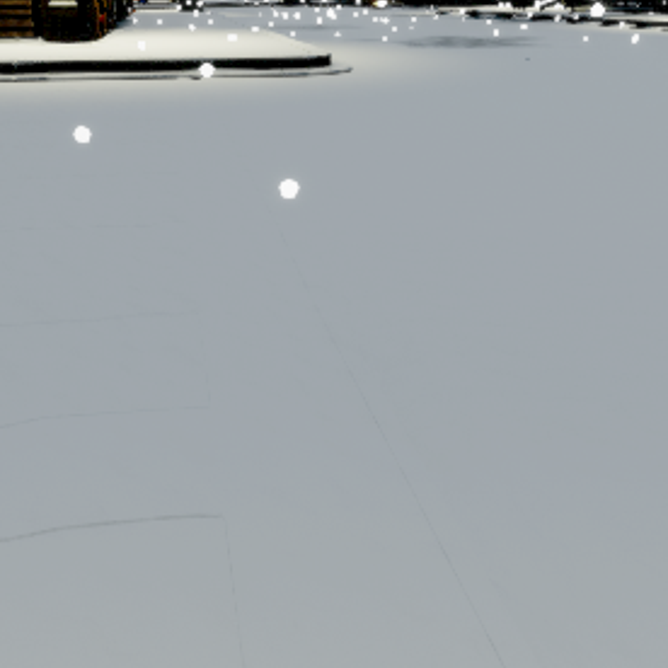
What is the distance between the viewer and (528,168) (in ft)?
19.9

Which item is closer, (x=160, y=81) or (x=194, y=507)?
(x=194, y=507)

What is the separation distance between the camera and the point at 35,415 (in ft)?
8.05

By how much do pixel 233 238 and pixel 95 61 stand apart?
939 cm

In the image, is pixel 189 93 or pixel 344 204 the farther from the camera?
pixel 189 93

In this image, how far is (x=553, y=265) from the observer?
13.0 ft

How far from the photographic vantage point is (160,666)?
5.17 feet

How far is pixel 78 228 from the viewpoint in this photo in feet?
14.3

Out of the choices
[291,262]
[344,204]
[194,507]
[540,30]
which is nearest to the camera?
[194,507]

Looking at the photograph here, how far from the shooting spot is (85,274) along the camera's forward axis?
367 cm

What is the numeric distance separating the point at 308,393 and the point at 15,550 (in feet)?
3.54

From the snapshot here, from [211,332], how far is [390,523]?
134 cm

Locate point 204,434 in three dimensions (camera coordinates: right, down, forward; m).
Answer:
(-0.41, 0.30, 2.39)

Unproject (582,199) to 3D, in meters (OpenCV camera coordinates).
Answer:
(1.61, -0.90, 5.17)

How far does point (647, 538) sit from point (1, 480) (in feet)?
5.68

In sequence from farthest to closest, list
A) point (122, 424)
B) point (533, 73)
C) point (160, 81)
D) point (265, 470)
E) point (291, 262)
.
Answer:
point (533, 73), point (160, 81), point (291, 262), point (122, 424), point (265, 470)

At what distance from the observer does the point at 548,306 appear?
3.45 metres

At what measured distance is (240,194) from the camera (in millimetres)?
5138

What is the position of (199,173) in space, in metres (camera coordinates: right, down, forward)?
(-1.03, -1.23, 5.75)

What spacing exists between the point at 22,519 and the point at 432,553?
105 cm

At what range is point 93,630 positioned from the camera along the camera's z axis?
1.65m

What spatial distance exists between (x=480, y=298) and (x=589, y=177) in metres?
2.74

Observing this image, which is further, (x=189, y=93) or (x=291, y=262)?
(x=189, y=93)
